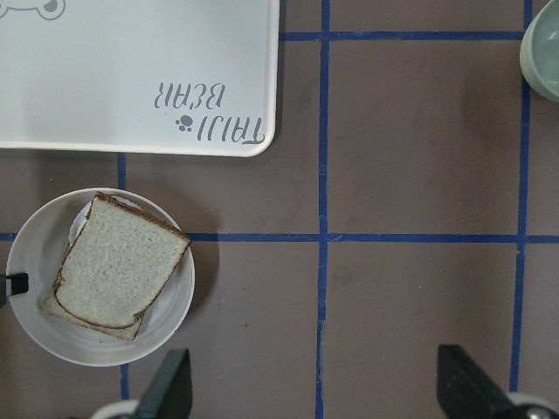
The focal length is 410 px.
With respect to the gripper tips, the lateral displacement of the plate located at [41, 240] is 289 millimetres to the left.
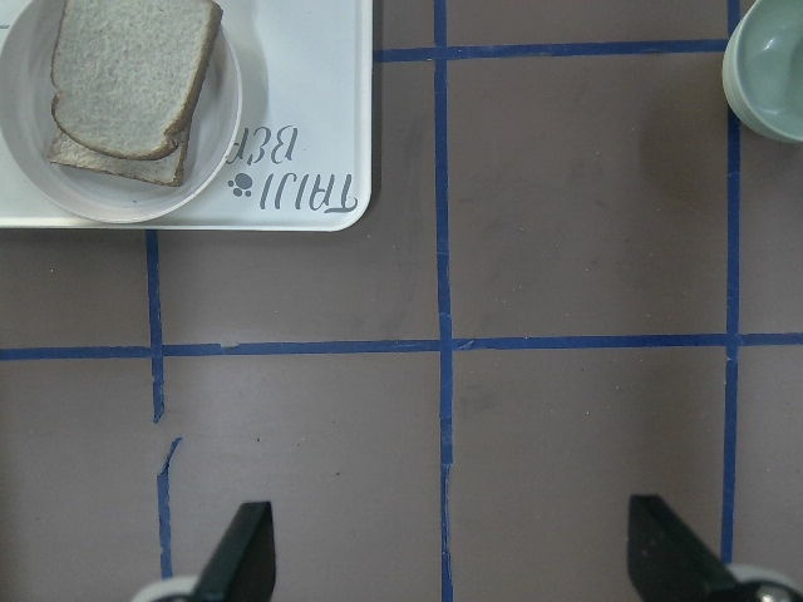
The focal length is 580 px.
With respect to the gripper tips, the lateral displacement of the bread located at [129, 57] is 218 millimetres to the left.
